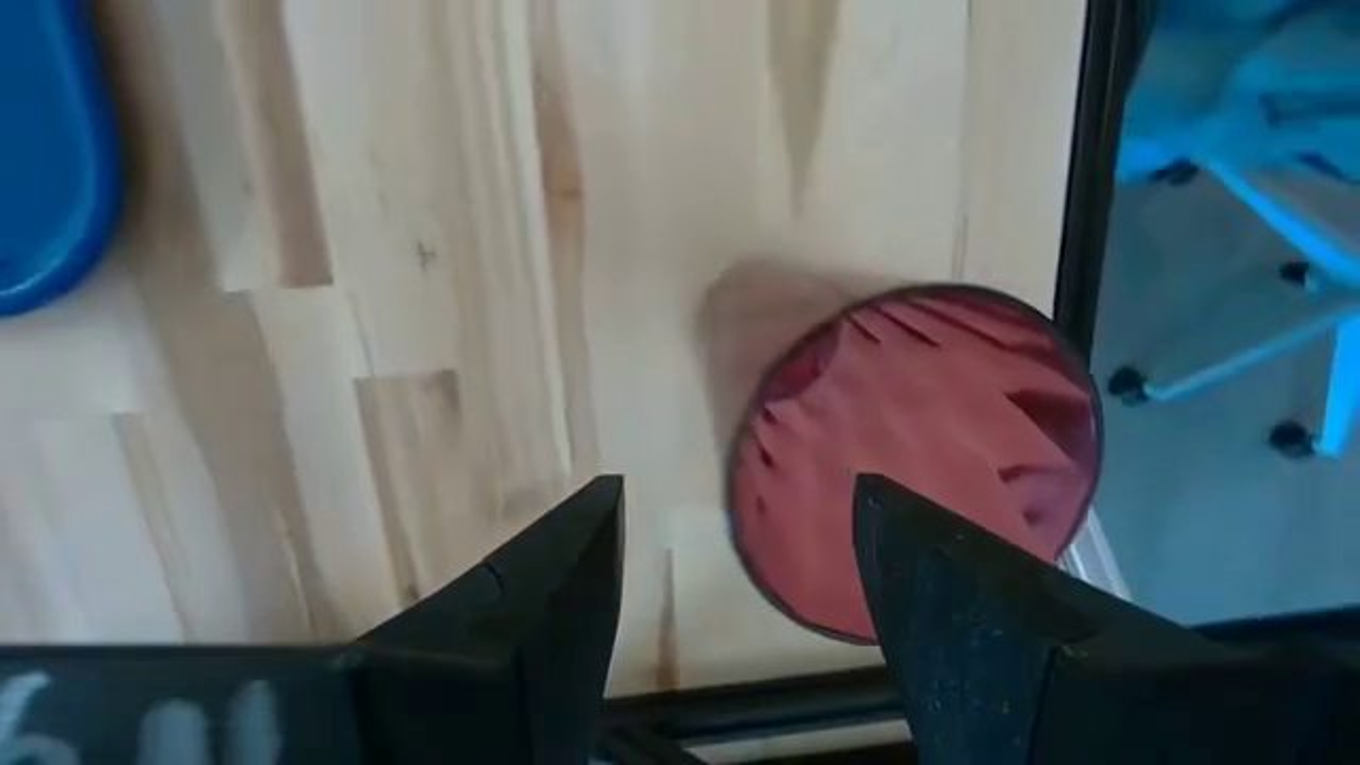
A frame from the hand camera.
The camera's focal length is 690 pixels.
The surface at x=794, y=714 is 2 cm above the table.
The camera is 30 cm above the table.
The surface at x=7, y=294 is 2 cm above the table.
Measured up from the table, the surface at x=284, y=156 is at 0 cm.
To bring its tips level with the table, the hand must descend 20 cm.
